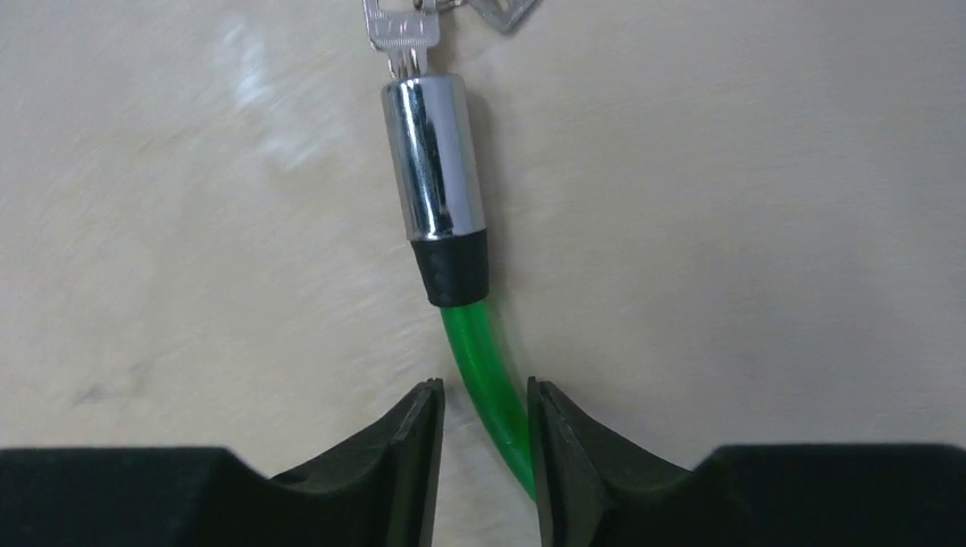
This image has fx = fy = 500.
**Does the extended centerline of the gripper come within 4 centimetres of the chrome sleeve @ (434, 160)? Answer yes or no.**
no

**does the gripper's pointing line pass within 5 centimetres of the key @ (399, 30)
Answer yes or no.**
no

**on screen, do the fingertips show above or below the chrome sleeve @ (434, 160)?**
below

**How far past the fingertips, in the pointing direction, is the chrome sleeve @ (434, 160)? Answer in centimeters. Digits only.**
2.6

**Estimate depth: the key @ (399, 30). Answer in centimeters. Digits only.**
12.7

